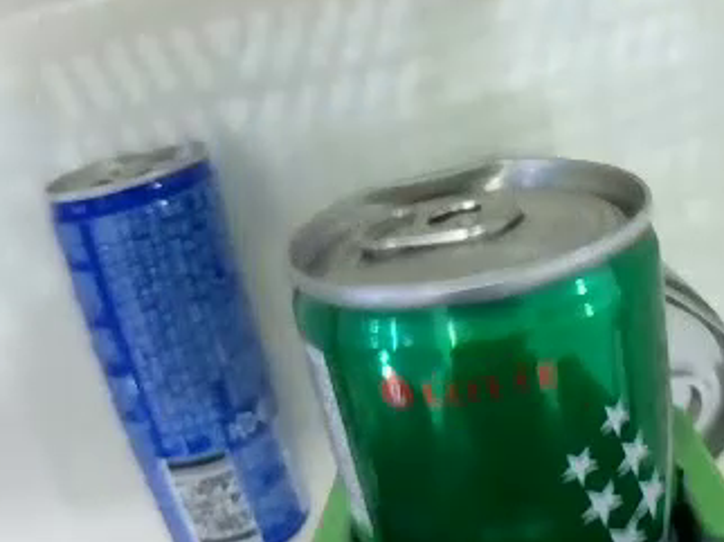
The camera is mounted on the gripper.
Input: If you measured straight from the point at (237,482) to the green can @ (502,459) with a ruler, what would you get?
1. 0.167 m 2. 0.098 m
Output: 1. 0.167 m
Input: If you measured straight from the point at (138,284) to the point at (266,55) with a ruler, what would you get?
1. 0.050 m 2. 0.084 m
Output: 2. 0.084 m
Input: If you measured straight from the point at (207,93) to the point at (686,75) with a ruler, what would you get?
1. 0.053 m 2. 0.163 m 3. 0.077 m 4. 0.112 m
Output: 2. 0.163 m
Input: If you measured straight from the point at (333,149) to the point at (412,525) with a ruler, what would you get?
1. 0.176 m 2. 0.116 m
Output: 1. 0.176 m
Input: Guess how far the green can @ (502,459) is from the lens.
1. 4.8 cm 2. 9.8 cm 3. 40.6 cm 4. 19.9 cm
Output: 2. 9.8 cm
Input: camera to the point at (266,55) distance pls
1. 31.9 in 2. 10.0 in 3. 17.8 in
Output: 2. 10.0 in
